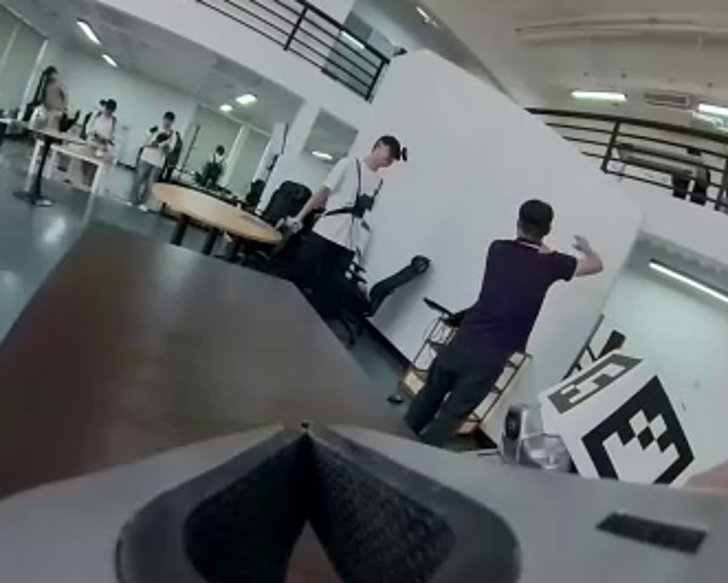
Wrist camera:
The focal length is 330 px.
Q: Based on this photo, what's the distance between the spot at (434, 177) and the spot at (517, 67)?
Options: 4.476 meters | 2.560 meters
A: 4.476 meters
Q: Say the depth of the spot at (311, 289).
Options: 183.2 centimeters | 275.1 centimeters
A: 275.1 centimeters
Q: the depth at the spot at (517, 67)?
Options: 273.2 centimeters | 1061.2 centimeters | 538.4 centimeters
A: 538.4 centimeters
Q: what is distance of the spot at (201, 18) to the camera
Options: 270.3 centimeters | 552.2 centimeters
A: 270.3 centimeters
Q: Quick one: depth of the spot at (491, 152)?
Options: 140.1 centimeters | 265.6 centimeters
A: 265.6 centimeters
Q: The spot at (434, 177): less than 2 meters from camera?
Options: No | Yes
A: No
